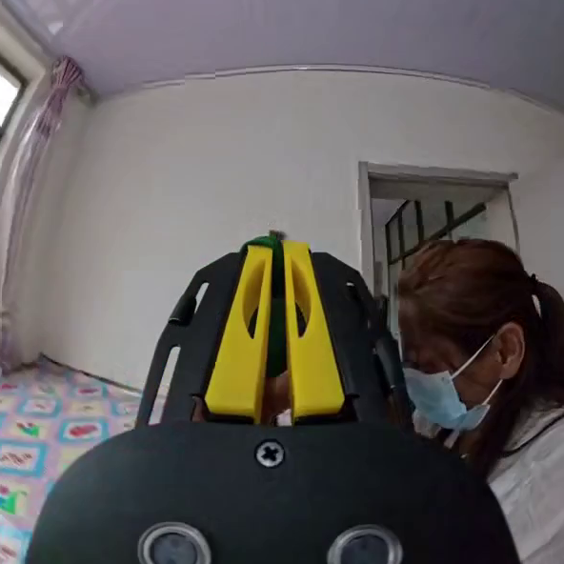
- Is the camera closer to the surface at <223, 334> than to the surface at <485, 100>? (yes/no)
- yes
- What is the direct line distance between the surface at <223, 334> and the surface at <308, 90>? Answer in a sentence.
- As the crow flies, the surface at <223, 334> to the surface at <308, 90> is 214cm.
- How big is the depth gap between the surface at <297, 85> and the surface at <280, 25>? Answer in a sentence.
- Along the optical axis, the surface at <297, 85> lies beyond the surface at <280, 25> by 36cm.
